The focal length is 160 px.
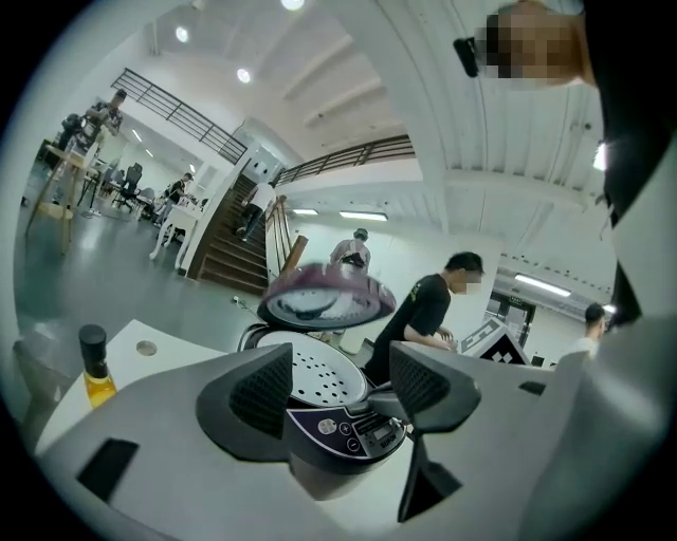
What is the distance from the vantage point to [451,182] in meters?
1.515

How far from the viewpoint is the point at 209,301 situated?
1.489 m

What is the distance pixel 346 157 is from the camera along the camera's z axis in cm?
319.3

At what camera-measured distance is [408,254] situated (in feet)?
9.392

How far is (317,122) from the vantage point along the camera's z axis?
16.411 ft

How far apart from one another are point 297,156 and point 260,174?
78.73 inches

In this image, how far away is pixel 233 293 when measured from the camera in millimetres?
2042

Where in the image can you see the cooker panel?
(354, 428)

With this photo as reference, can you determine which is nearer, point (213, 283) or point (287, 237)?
point (213, 283)

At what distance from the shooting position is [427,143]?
47.23 inches

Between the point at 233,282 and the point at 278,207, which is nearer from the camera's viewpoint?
the point at 233,282

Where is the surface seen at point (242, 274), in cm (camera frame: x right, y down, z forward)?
(-169.8, 10.1, 247.0)

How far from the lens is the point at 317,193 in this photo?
10.651 ft

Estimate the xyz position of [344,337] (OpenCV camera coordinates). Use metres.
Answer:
(0.031, 0.959, 2.094)

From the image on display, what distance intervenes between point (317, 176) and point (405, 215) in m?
2.055

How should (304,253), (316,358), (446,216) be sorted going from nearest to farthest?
(316,358) < (446,216) < (304,253)

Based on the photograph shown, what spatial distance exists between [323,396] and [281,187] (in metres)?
5.291

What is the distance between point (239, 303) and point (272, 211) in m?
3.104
